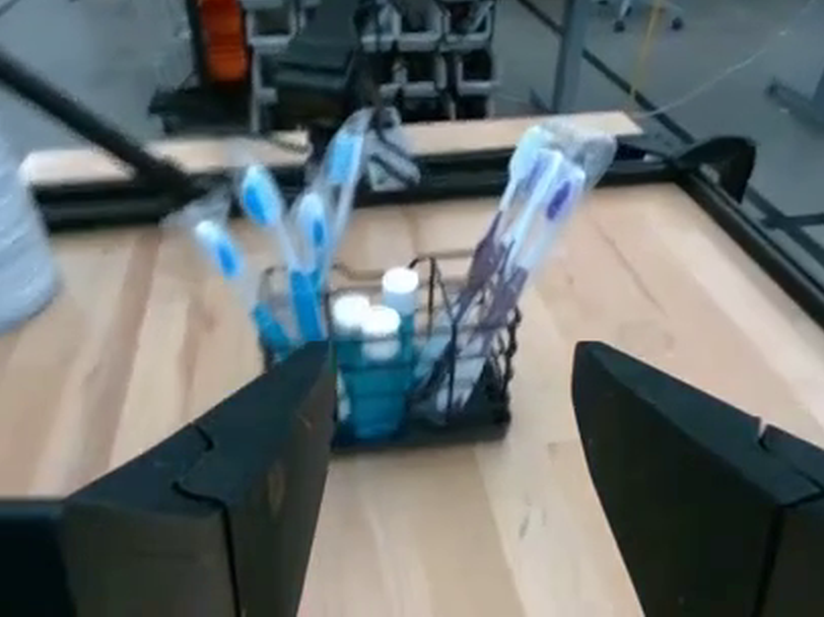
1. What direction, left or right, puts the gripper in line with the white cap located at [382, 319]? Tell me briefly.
Should be left.
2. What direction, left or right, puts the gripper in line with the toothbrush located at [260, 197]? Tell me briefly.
Should be left.
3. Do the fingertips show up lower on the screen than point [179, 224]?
Yes.
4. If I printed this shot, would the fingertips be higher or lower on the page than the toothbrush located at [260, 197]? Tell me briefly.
In the shot, the fingertips appear lower than the toothbrush located at [260, 197].
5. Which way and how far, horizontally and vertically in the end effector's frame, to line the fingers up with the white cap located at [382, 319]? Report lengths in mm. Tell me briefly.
Move the gripper 15 millimeters left and 113 millimeters down.
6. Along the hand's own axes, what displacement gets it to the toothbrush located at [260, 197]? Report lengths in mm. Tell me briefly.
Shift 76 millimeters left, 33 millimeters down and 222 millimeters forward.
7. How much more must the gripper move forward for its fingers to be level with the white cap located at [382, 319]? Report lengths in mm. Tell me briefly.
246 millimeters.
